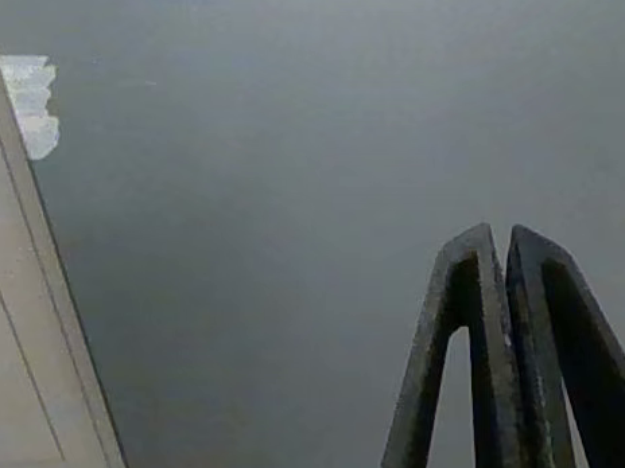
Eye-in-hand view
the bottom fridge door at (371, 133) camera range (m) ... 0.739
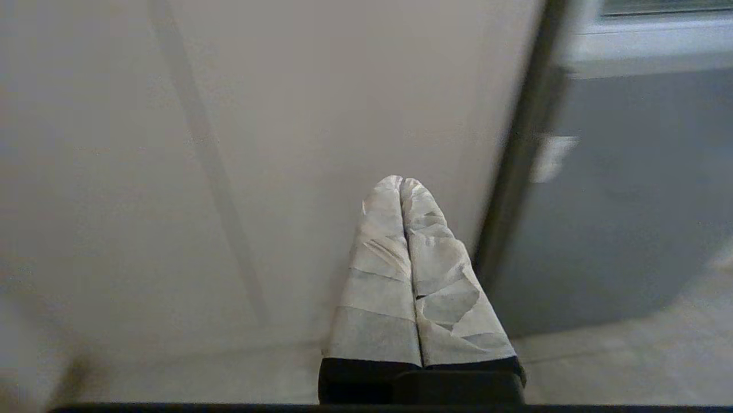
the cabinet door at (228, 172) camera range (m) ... 0.785
